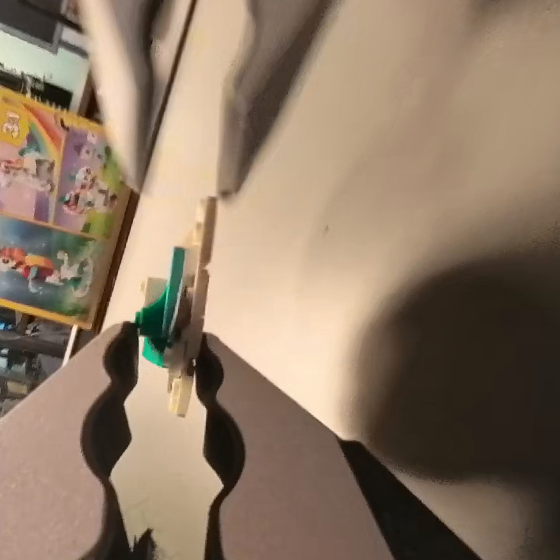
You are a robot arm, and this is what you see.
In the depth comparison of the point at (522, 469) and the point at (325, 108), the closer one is the point at (522, 469).
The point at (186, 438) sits 24.0 cm from the camera.
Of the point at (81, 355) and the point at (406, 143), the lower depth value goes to the point at (81, 355).
